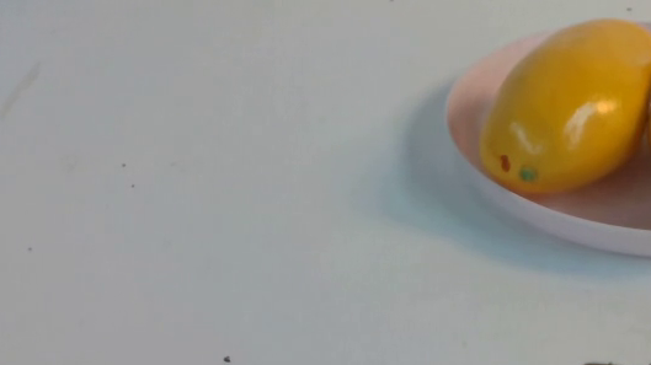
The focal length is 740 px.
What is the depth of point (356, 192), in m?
0.36
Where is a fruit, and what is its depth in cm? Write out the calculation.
Position in the image: (565, 123)
Opposite edges: (502, 86), (642, 127)
Size in the image = sqrt((642 - 502)^2 + (127 - 86)^2) = 146 px
Real size ≈ 6.0 cm
Distance = focal length * real size / size in the image = 740 * 6.0 / 146 = 30.4 cm
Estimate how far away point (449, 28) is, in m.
0.48
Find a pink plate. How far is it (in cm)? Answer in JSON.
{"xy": [630, 213], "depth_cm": 32.1}
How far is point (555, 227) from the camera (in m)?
0.31
